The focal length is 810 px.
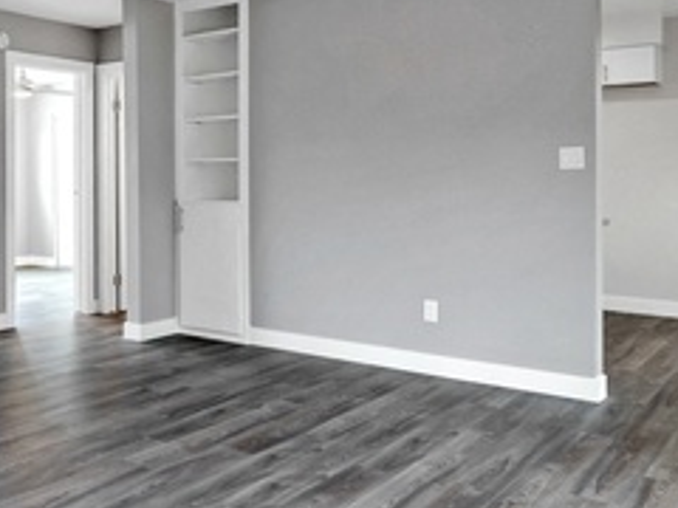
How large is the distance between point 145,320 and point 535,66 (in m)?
2.97

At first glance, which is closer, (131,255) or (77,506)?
(77,506)

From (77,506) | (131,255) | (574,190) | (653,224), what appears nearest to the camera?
(77,506)

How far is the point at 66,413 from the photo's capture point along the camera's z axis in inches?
150

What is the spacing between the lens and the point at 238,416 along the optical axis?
4.00 m

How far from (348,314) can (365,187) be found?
2.66ft

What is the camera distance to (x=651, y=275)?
7601 mm

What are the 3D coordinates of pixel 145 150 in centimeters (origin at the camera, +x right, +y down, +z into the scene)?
(-137, -73, 557)

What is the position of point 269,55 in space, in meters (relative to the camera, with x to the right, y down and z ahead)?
(-0.49, -1.36, 5.48)

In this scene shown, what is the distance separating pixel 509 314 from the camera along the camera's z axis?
486 centimetres

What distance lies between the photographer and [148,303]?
5.67 m

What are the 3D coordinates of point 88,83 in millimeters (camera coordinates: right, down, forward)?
(-2132, -1462, 6577)

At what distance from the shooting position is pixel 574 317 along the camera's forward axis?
4.69 m

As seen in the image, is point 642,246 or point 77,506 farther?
point 642,246

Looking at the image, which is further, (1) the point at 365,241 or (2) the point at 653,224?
(2) the point at 653,224

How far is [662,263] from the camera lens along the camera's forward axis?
755 cm

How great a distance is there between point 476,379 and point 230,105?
2.57 m

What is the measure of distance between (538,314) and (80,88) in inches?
159

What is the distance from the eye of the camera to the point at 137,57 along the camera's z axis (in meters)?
5.47

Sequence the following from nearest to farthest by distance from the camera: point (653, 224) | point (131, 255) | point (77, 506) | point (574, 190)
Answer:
point (77, 506) → point (574, 190) → point (131, 255) → point (653, 224)

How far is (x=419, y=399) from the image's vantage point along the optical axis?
178 inches

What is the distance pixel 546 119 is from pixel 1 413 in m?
3.21

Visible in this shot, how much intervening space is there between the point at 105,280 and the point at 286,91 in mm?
2479
